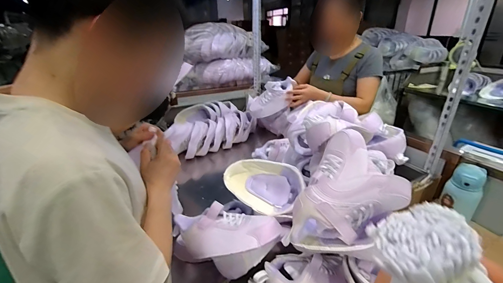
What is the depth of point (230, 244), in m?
0.502
